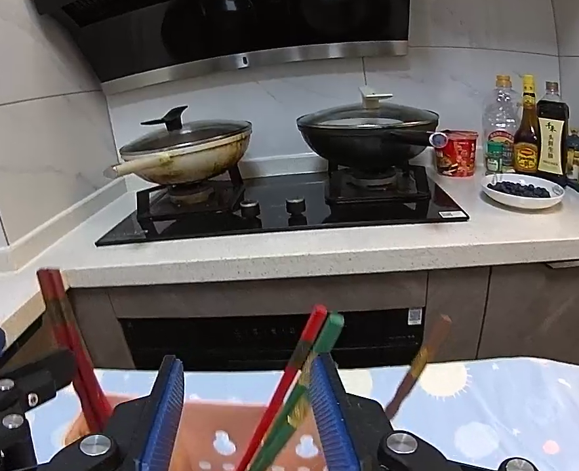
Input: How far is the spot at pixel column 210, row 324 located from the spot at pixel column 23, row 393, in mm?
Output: 637 millimeters
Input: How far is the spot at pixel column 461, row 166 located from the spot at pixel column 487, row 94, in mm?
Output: 290 millimeters
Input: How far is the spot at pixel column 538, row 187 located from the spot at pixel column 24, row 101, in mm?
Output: 1190 millimeters
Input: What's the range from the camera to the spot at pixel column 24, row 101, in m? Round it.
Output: 0.76 meters
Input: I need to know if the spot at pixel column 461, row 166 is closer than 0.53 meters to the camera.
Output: no
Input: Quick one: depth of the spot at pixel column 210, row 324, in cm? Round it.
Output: 74 centimeters
